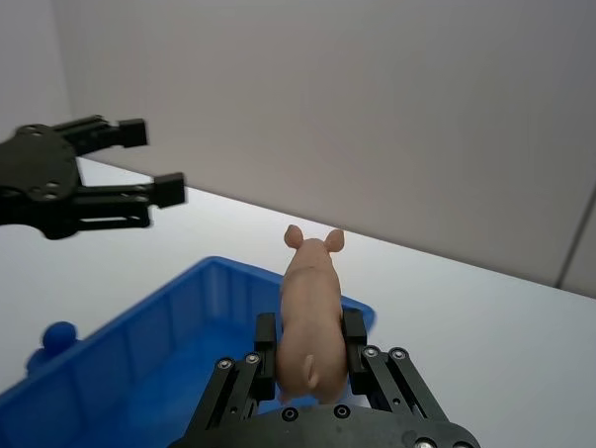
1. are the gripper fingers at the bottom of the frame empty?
no, they're holding something
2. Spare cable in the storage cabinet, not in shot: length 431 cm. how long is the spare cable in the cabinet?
The spare cable is 431 cm long.
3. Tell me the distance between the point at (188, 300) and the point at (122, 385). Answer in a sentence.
The distance from the point at (188, 300) to the point at (122, 385) is 9.0 cm.
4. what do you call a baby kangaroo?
a joey
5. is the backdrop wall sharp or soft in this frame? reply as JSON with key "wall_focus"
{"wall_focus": "soft"}
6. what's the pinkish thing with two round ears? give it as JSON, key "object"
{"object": "toy pig"}
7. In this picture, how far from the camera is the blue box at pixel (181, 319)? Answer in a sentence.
Seen from the camera, the blue box at pixel (181, 319) lies at a depth of 36.4 cm.
